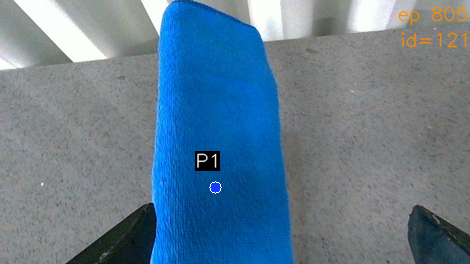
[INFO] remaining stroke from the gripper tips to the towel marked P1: 3.3 in.
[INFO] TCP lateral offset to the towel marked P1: Left: 1.2 in.
